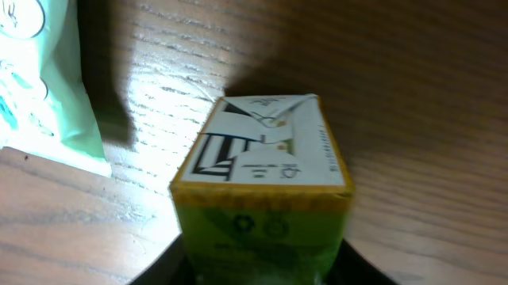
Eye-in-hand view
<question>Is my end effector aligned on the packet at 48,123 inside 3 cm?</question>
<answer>No.</answer>
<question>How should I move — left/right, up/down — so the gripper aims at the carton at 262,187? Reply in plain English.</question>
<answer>It needs 0.3 cm to the right and 4.1 cm up.</answer>
